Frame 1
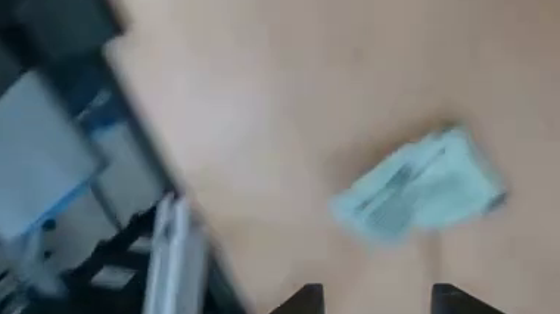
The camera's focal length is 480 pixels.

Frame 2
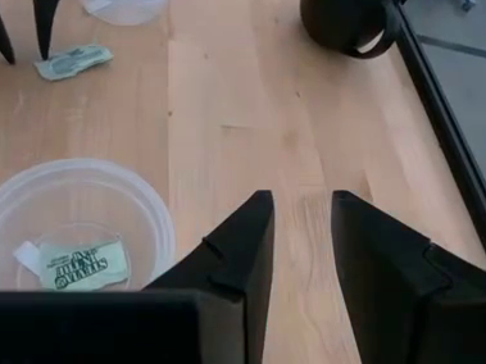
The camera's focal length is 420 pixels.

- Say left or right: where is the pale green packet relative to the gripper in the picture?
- left
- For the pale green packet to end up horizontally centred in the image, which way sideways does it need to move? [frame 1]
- left
